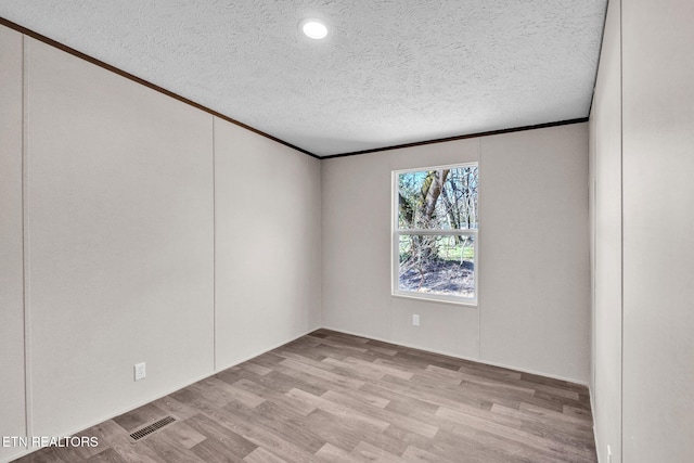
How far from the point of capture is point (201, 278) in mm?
2883

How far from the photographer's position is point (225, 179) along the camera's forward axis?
3107 millimetres

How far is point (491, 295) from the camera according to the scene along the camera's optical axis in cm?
333

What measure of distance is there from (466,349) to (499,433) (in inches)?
51.4

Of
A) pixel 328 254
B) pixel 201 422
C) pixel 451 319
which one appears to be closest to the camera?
pixel 201 422

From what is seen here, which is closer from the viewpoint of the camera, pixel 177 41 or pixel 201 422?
pixel 177 41

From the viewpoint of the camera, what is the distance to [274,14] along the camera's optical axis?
1.65 m

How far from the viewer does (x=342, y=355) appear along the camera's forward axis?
356cm

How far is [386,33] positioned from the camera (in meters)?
1.77

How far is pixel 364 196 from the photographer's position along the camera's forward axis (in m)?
4.13

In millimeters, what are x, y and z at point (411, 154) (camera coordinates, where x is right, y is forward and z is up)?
(766, 3816, 914)

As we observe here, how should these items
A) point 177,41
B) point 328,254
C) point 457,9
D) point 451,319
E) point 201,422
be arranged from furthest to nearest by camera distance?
point 328,254, point 451,319, point 201,422, point 177,41, point 457,9

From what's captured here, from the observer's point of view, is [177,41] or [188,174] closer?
[177,41]

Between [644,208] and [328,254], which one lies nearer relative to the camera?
[644,208]

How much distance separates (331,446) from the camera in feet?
6.72

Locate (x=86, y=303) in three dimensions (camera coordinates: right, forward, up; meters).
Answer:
(-1.72, 2.12, -0.47)

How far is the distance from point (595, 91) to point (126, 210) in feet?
11.2

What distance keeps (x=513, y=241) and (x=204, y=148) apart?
310 cm

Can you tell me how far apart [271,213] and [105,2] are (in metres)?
2.32

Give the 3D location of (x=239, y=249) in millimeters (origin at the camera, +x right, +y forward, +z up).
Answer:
(-1098, 3270, -188)

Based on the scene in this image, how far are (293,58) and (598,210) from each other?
84.2 inches

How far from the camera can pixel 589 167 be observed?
2.76 m

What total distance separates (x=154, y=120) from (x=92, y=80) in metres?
0.44
